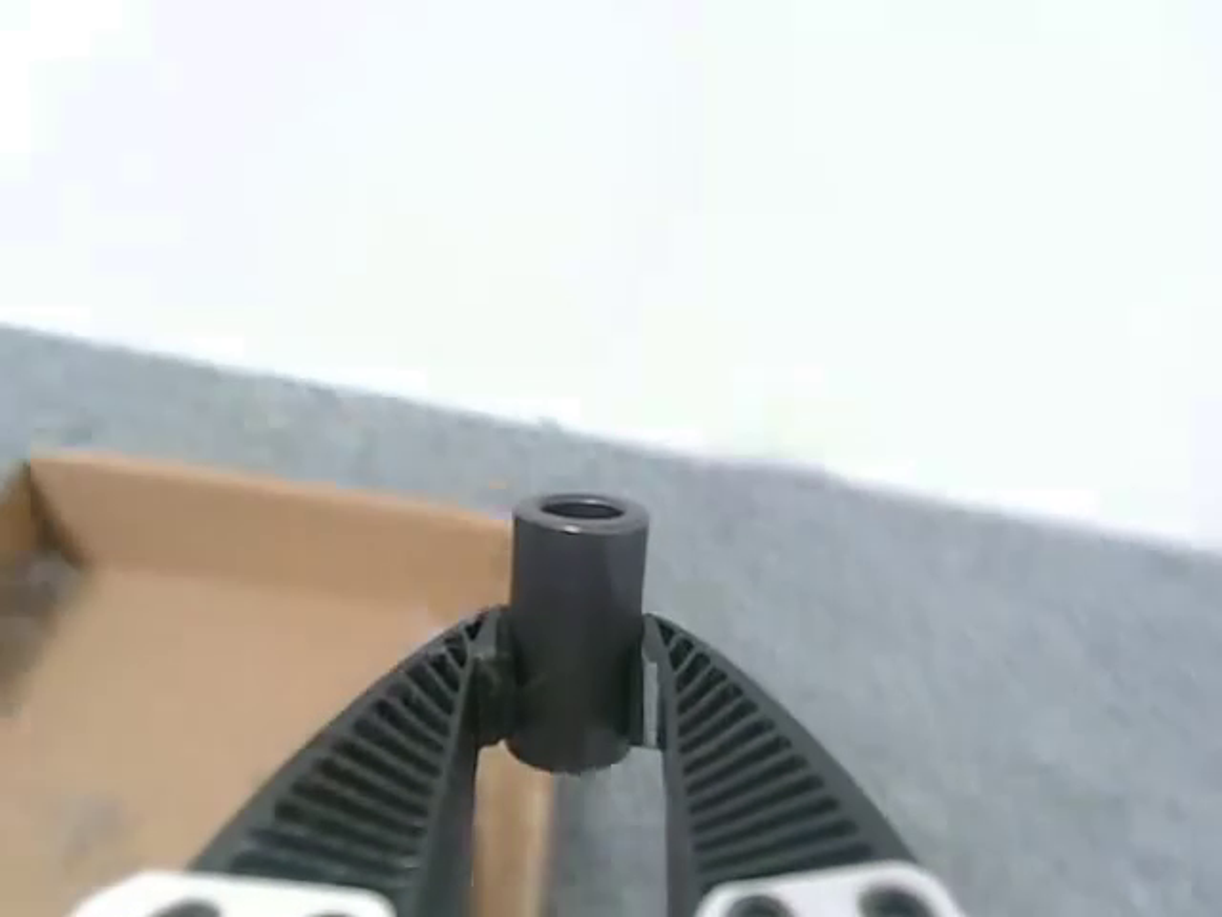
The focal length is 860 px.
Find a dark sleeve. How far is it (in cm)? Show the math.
Pixel: (581, 593)
Opposite edges: (510, 632), (644, 633)
Size in pixels = sqrt((644 - 510)**2 + (633 - 632)**2) = 134 px
Actual size ~ 1.8 cm
Depth = focal length * actual size / size in pixels = 860 * 1.8 / 134 = 11.6 cm
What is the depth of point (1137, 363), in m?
0.396
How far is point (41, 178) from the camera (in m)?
0.348
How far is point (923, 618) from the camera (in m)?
0.340
